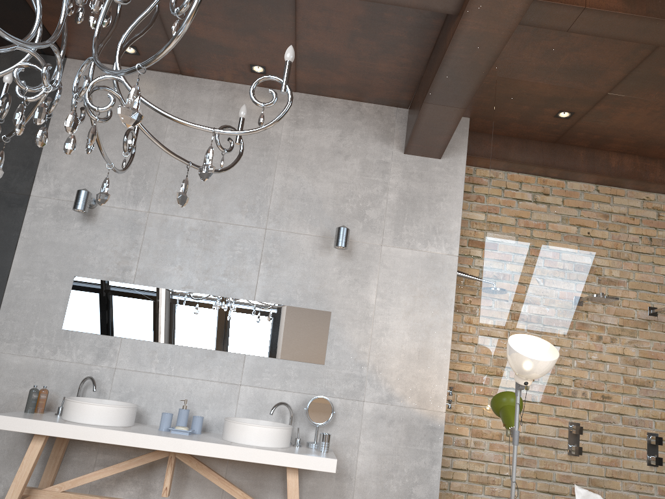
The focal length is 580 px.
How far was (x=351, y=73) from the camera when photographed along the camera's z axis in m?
4.15

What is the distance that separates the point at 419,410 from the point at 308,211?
1.64 metres

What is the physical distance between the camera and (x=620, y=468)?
3401 millimetres

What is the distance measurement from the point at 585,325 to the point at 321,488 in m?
2.02

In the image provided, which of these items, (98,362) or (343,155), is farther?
(343,155)

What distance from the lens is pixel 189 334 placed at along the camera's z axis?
4038mm

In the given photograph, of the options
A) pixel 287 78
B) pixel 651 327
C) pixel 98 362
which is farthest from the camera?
pixel 98 362

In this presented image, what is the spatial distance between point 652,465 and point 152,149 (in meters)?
3.94

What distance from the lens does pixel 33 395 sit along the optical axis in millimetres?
3619

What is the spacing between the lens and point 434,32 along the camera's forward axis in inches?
140

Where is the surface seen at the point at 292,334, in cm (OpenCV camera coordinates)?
(-28, 60, 408)

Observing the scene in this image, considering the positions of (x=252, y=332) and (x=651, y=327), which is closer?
(x=651, y=327)

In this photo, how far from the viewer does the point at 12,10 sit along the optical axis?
3.66 m

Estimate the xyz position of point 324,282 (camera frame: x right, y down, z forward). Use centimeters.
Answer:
(-6, 24, 418)

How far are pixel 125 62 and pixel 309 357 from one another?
2641 millimetres

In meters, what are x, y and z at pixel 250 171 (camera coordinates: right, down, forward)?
(-0.61, -0.59, 4.34)

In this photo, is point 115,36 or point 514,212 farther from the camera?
point 115,36

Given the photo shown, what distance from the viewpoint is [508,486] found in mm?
3341

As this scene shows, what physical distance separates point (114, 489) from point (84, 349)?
0.95 meters

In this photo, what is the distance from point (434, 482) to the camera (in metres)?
3.92

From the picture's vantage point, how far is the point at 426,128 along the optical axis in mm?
4088

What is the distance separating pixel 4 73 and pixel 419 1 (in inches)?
77.9

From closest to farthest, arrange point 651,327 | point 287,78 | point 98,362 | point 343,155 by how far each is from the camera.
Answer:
1. point 287,78
2. point 651,327
3. point 98,362
4. point 343,155
